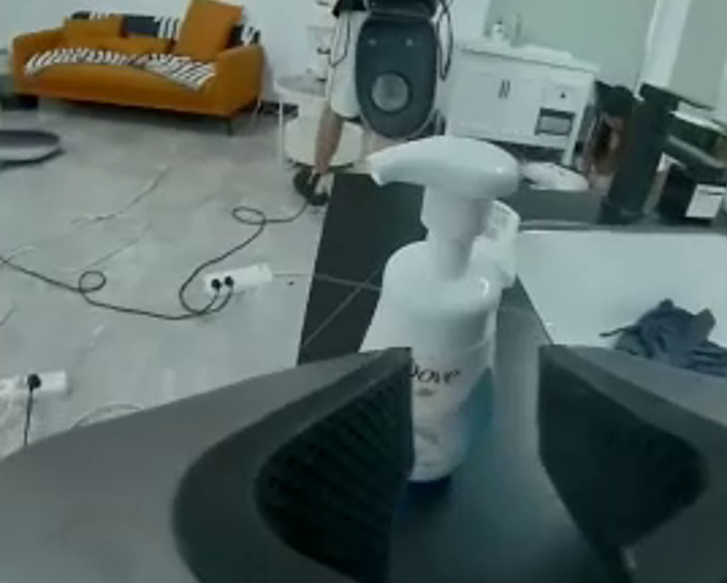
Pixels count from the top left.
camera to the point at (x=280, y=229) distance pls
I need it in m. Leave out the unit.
1.81
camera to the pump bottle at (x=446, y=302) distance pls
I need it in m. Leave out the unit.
0.15
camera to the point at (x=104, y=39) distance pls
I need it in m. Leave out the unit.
2.52
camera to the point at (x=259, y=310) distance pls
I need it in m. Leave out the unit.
1.43
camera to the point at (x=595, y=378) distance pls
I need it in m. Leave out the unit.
0.08
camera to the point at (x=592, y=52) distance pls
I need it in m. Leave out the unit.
2.59
